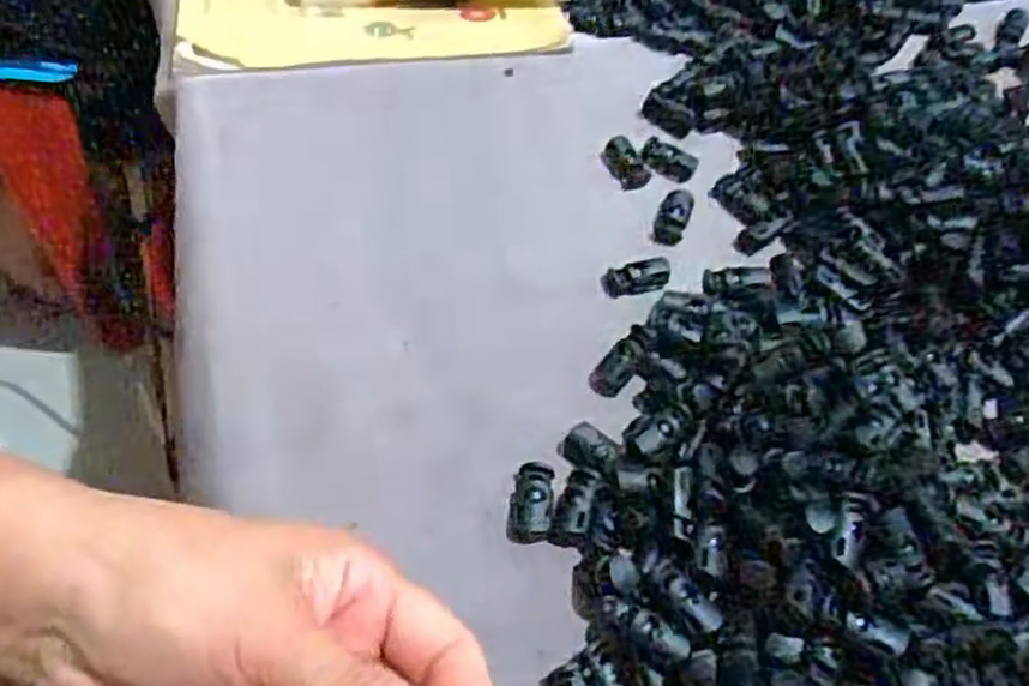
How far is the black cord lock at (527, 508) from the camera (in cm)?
32.7
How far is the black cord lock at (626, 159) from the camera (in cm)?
43.0
